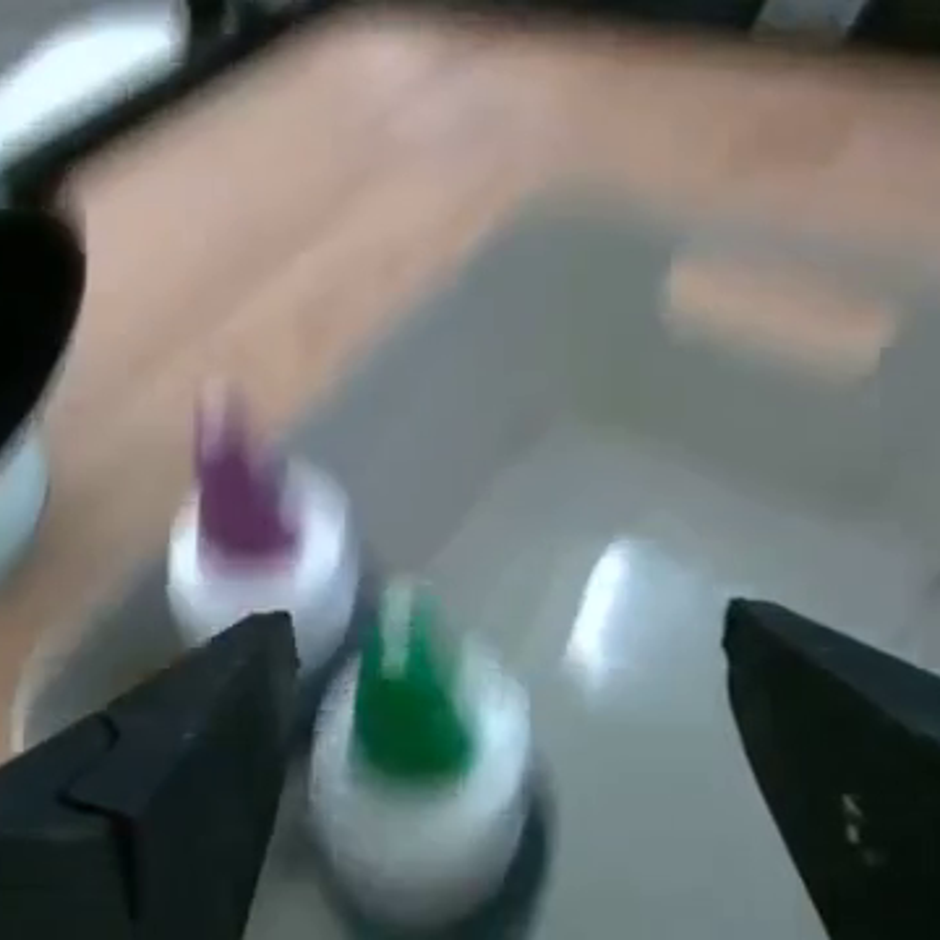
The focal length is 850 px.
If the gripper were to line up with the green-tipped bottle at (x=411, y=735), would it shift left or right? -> Going by the photo, left.
